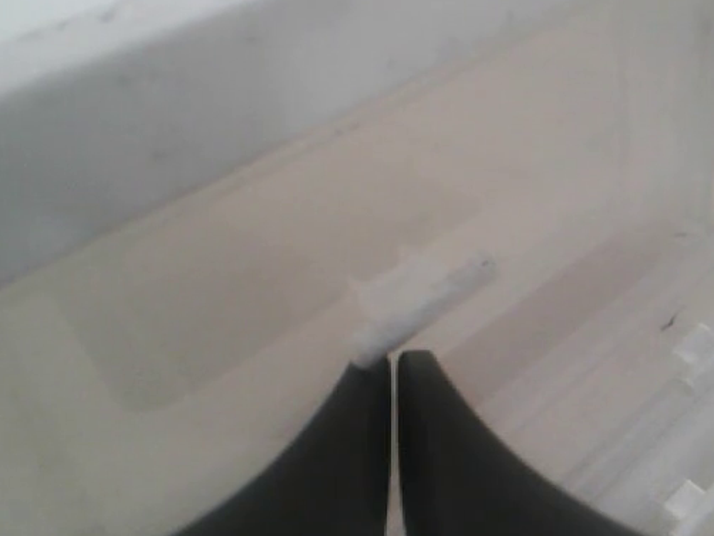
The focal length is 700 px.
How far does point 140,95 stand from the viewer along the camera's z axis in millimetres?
83

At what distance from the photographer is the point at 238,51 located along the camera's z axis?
0.280 feet

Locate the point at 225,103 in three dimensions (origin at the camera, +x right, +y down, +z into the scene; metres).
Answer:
(-0.016, -0.021, 0.088)

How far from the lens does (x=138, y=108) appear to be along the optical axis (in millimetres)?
83

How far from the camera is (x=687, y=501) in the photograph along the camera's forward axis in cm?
24.9

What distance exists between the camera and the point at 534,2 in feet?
0.36

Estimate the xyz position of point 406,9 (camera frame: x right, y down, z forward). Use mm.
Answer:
(7, -36, 97)

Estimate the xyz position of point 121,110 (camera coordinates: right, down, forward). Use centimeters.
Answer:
(-2.7, -1.8, 8.2)

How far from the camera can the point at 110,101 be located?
0.08m

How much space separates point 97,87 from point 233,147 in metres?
0.02

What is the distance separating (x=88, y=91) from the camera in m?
0.08

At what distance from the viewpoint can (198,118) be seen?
0.286 ft

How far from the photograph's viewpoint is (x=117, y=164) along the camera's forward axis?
8.4 cm
